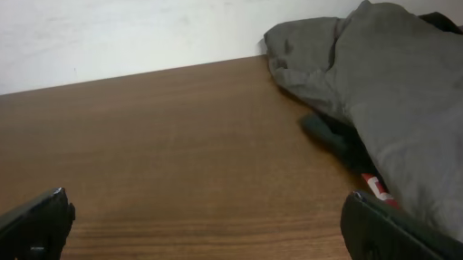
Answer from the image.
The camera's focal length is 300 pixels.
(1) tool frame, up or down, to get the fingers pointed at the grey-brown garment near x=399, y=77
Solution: down
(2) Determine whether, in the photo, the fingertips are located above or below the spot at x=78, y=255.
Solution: above
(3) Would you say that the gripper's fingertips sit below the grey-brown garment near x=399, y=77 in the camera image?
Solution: yes
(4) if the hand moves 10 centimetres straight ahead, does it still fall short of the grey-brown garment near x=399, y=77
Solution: yes
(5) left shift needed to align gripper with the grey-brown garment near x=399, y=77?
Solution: no
